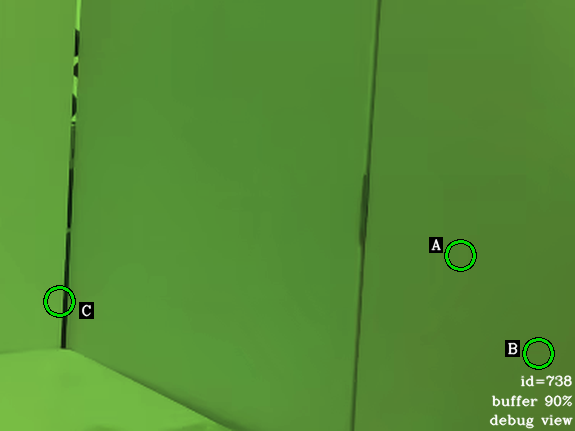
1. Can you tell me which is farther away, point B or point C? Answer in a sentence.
Of point B and point C, the one with the larger depth is point C.
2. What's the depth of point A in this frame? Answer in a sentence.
The photo places point A at a depth of 58 cm.
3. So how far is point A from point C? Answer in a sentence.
distance from point A to point C is roughly 53 cm
